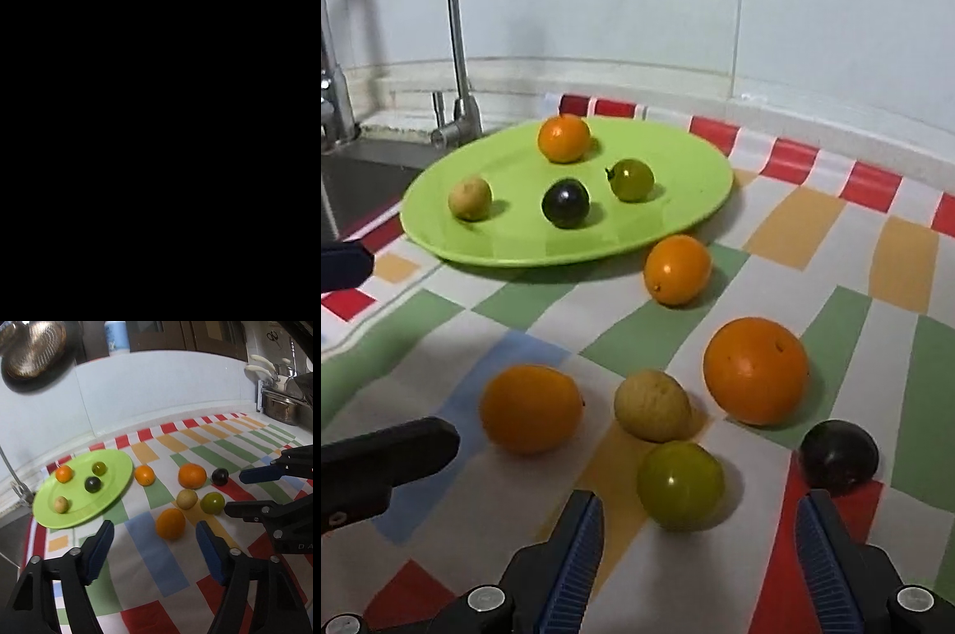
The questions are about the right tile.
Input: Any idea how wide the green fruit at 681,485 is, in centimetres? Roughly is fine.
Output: 3 centimetres
